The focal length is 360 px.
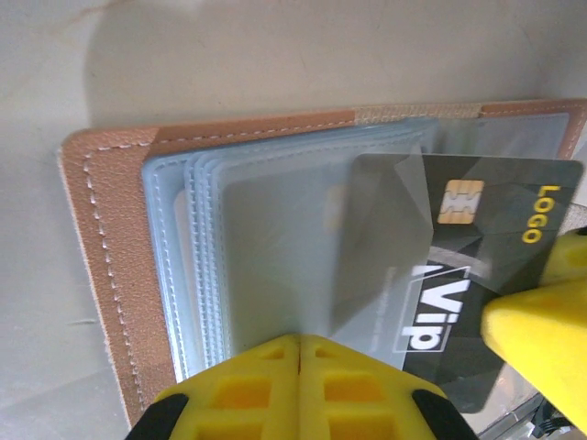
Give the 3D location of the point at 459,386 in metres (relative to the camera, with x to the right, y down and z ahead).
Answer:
(0.052, 0.053, 0.113)

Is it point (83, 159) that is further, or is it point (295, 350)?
point (295, 350)

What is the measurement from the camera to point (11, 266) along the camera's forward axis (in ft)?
0.207

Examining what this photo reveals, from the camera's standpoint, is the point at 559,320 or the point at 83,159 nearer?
the point at 83,159

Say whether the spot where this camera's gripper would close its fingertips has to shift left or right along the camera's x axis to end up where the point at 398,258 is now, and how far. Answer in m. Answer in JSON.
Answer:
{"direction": "right", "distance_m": 0.024}

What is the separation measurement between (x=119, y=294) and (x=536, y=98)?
0.137 metres

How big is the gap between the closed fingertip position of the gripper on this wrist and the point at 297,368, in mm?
21

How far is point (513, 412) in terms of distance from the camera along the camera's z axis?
283 millimetres

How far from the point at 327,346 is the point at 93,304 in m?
0.051

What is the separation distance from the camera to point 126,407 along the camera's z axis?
8.6 cm

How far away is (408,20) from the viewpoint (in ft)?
0.269

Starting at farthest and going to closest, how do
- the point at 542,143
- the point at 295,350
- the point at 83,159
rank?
the point at 542,143, the point at 295,350, the point at 83,159

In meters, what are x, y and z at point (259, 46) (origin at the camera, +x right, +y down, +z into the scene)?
(-0.007, -0.033, 0.068)

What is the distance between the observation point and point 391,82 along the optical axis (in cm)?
8.7

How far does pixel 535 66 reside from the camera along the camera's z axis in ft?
0.367

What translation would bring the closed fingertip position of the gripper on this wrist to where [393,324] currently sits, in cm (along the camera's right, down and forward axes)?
(2.6, -0.6, 0.5)

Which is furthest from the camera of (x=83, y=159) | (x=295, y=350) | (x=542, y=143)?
(x=542, y=143)

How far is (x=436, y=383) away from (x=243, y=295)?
0.074 metres

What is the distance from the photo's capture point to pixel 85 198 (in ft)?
0.205

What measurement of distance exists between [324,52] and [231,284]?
2.03 inches

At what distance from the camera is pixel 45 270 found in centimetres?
6.6

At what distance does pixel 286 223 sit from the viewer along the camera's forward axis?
0.074m

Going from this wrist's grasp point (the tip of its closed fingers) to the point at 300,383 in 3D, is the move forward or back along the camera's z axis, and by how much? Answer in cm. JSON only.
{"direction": "back", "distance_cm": 2.6}

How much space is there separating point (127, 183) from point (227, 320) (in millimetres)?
34

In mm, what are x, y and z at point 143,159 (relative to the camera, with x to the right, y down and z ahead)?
(-26, -11, 63)

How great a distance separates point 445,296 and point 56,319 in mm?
92
